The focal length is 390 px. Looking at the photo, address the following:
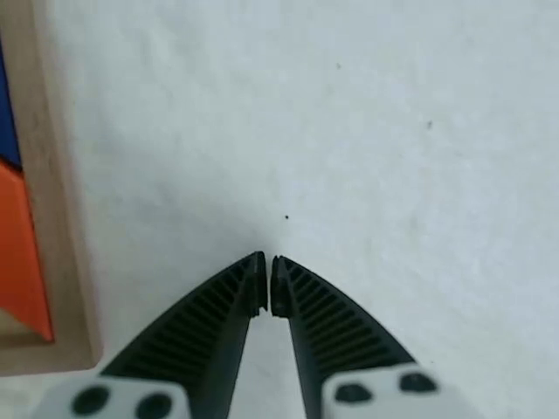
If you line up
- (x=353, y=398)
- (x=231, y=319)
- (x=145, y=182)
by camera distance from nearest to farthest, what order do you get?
1. (x=353, y=398)
2. (x=231, y=319)
3. (x=145, y=182)

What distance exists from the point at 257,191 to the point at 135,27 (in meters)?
0.056

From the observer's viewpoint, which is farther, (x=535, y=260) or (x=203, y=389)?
(x=535, y=260)

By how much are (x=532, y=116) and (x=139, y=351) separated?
126mm

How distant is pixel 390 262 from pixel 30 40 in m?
0.118

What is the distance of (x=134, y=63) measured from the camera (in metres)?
0.110

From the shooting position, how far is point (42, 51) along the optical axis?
0.104 m

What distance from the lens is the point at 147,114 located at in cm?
11.3

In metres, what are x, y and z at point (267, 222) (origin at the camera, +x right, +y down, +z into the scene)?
(-0.007, 0.004, 0.122)

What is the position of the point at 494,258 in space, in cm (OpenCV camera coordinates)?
(6.7, 1.6, 12.8)

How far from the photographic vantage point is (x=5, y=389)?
13.0 centimetres

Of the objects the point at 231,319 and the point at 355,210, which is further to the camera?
the point at 355,210

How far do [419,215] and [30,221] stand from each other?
114 millimetres

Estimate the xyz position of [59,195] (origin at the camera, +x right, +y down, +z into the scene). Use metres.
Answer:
(-0.063, -0.004, 0.109)

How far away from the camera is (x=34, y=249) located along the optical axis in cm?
11.1

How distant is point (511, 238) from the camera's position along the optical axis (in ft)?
0.416

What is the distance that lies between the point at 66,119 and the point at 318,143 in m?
0.072

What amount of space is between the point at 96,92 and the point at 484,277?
13.2 centimetres

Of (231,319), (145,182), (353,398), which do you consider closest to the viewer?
(353,398)

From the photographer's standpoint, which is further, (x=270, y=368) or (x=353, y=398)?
(x=270, y=368)

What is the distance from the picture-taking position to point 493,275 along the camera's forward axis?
12.9cm

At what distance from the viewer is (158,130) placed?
0.114 m

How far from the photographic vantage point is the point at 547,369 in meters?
0.138
